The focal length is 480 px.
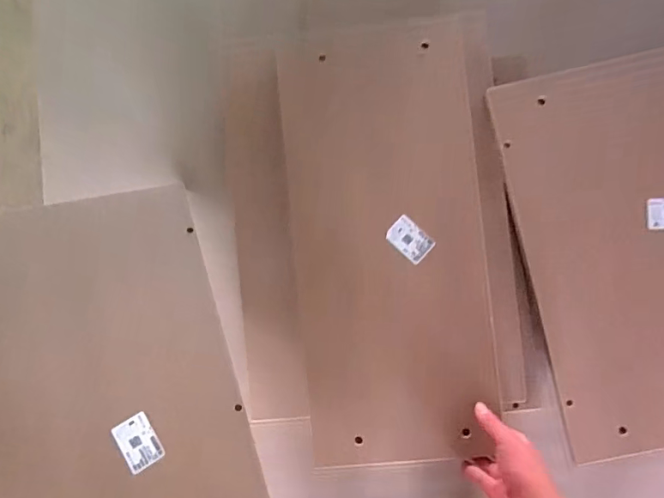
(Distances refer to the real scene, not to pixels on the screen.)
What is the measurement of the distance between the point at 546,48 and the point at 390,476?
0.68 metres

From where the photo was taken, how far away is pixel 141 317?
0.66m

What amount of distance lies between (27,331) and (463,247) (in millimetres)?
570

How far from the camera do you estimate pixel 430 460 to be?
2.106 feet

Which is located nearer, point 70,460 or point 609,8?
point 70,460

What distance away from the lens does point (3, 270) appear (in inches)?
22.80

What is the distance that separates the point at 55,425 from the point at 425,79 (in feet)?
2.16

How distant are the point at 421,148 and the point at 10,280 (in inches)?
21.78

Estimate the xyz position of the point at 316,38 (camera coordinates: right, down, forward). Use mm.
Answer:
(-23, -299, 675)

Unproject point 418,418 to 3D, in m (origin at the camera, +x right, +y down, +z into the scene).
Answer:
(0.116, 0.228, 0.641)

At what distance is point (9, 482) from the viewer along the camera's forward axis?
1.788 ft

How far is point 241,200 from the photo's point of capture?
68.6cm

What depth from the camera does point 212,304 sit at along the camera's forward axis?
2.175ft

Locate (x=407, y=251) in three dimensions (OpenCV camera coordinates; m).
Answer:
(0.103, 0.003, 0.648)

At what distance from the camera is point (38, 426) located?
581mm

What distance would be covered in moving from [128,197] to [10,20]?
0.89 metres

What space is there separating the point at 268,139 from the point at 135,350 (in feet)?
1.14

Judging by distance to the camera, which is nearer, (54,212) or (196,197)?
(54,212)

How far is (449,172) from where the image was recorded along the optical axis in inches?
25.74

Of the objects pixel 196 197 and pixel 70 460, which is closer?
pixel 70 460

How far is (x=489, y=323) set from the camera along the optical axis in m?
0.64
